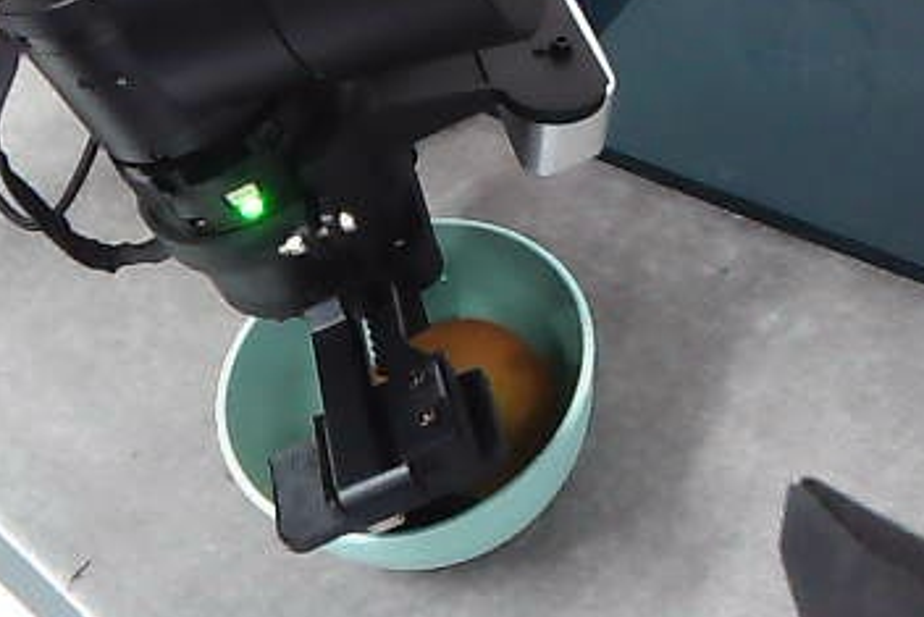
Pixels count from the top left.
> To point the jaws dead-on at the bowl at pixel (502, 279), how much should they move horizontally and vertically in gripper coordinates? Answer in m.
right: 0.05 meters / down: 0.08 meters
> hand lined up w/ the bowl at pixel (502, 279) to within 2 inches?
no
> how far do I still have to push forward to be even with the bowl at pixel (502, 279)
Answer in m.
0.25 meters
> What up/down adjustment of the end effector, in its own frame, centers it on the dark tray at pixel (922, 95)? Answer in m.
down: 0.04 meters
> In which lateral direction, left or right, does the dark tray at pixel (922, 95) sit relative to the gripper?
right
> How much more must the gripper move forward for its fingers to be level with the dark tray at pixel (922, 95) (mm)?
321 millimeters
